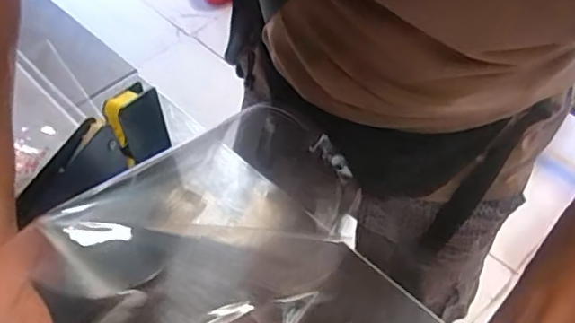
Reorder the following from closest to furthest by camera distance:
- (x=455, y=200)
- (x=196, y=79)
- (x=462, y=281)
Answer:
(x=455, y=200)
(x=462, y=281)
(x=196, y=79)

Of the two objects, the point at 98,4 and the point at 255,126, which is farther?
the point at 98,4

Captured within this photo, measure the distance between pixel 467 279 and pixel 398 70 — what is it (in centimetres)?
36.0

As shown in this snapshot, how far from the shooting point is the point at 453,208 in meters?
0.564

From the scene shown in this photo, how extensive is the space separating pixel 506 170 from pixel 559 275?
251mm

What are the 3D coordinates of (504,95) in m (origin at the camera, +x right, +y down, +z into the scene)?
(0.152, -0.046, 0.397)

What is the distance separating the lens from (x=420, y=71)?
367 mm

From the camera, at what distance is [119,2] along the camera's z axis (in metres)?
2.205

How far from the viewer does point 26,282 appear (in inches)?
9.70

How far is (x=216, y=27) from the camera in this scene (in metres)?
1.826

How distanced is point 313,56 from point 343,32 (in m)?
0.040

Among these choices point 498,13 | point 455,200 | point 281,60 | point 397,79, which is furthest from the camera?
point 455,200

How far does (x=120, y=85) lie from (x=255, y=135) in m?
0.165

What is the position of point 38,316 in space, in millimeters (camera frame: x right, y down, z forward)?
(-108, 67, 245)

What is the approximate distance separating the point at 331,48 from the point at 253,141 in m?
0.295

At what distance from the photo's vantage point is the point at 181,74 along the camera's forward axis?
1.805 metres

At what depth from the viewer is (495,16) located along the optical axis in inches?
10.68

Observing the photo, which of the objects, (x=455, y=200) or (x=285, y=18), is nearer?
(x=285, y=18)

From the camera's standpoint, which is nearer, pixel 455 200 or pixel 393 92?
pixel 393 92

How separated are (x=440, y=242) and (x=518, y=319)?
307 millimetres

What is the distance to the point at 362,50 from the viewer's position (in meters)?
0.372

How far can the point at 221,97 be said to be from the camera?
175.8 centimetres

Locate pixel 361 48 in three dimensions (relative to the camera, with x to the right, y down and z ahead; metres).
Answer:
(0.048, -0.074, 0.370)
